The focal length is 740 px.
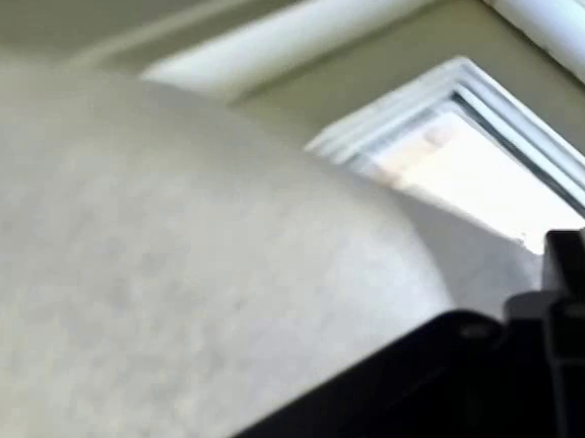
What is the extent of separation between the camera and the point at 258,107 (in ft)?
1.192

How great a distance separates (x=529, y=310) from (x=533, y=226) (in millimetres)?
260

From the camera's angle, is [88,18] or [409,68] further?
[409,68]

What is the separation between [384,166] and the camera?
0.395 metres

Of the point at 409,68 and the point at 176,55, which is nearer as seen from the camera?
the point at 176,55

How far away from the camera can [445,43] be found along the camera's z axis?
1.340 feet

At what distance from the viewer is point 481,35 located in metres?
0.413

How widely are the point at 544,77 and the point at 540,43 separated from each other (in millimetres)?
21

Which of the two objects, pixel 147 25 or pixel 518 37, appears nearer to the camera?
pixel 147 25

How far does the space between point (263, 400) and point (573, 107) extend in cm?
26.6

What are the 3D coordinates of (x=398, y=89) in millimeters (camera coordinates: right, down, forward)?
(55, -68, 387)

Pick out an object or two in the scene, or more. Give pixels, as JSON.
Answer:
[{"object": "sheet", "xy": [141, 287]}]

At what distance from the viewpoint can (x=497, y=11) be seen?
421 mm

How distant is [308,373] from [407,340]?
9.6 centimetres

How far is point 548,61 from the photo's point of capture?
0.405m

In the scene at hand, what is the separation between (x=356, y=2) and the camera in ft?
1.212

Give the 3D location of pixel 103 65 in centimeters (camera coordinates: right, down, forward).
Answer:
(-7.1, -6.0, 30.7)

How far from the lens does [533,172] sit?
39.2cm
